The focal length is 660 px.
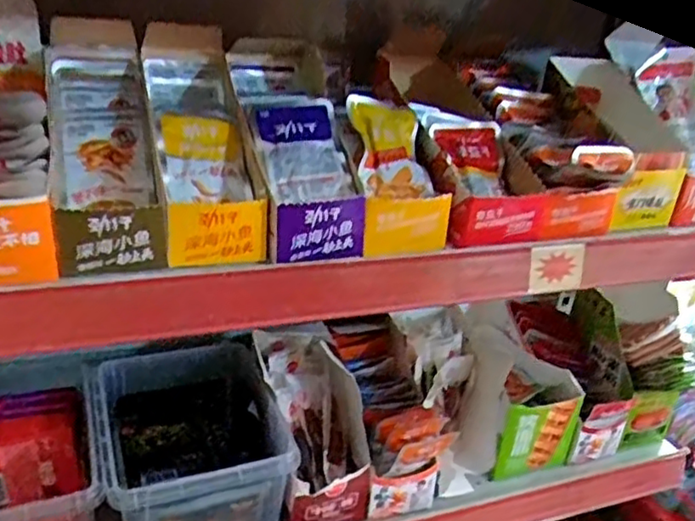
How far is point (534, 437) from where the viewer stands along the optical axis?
0.71 meters

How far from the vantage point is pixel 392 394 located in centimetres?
70.0

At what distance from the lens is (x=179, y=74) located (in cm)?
59.6

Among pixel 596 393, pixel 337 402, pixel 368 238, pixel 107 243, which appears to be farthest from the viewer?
pixel 596 393

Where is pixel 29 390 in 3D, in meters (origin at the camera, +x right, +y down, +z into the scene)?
(-0.328, 0.135, 0.681)

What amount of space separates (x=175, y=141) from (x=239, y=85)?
118 millimetres

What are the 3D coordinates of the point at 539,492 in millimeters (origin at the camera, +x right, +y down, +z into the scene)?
(211, 255, 712)

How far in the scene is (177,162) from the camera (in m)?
0.50

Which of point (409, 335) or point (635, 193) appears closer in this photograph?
point (635, 193)

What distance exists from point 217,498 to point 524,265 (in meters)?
0.33

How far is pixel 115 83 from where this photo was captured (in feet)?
1.84

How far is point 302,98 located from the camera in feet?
1.83

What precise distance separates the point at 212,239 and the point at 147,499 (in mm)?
222

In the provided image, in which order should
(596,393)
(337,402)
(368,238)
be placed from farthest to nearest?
(596,393) → (337,402) → (368,238)

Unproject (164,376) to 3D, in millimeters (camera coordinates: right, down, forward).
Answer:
(-197, 125, 707)

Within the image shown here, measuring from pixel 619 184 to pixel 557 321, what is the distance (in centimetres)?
25.7

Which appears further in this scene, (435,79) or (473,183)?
(435,79)

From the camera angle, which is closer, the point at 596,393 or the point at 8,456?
the point at 8,456

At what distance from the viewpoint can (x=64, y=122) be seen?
533mm

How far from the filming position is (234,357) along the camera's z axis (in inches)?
28.34

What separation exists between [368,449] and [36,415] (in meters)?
0.32

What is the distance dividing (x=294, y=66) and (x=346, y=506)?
42.7 cm

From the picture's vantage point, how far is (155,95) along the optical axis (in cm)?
59.1
